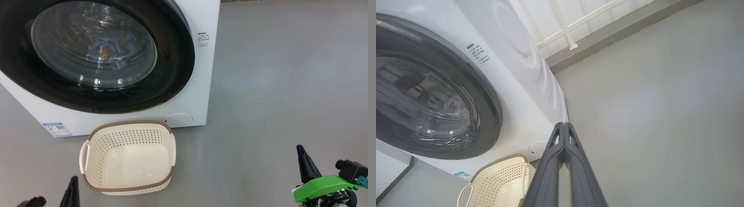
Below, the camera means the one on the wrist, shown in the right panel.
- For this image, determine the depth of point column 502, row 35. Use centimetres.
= 38
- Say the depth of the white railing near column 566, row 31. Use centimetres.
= 101
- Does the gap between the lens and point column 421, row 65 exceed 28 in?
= No.
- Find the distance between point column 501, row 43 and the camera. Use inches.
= 14
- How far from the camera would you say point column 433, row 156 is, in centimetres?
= 48
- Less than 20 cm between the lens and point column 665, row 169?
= No.
